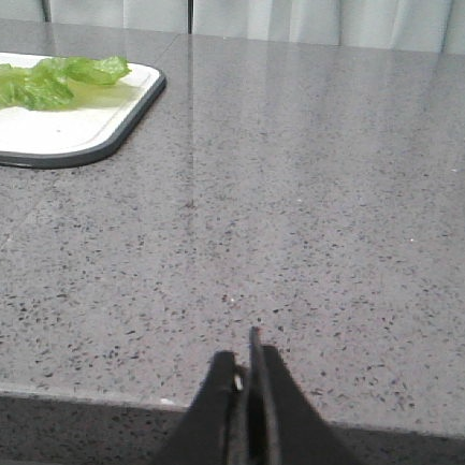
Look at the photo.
<question>If I flick the cutting board at pixel (17, 136) sideways toward whichever left-or-right border of the image is farthest, does it go left or right?</question>
<answer>right</answer>
<question>In a 1x2 grid whose cells are indexed by increasing x, which cell contains the cutting board at pixel (17, 136), column 0 or column 1?</question>
<answer>column 0</answer>
